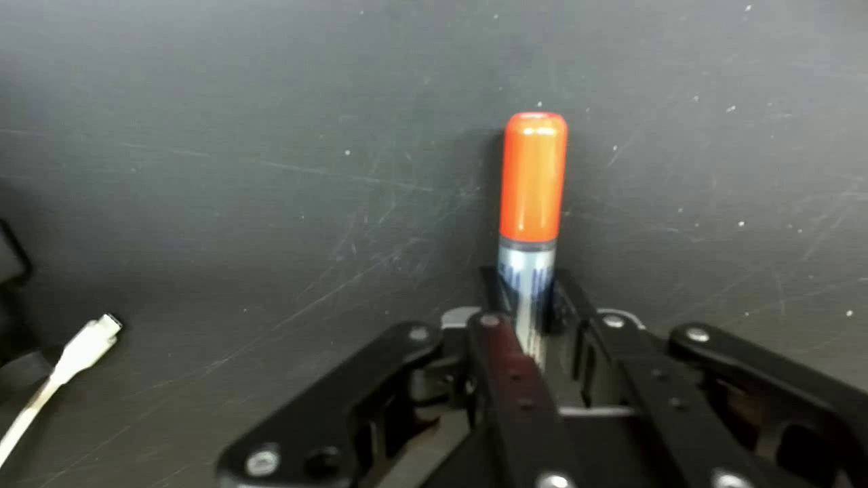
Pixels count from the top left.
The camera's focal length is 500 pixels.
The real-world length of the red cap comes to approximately 3.8 cm.
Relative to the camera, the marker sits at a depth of 15.1 cm.
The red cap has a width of 1.8 cm.
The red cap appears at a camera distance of 14.6 cm.
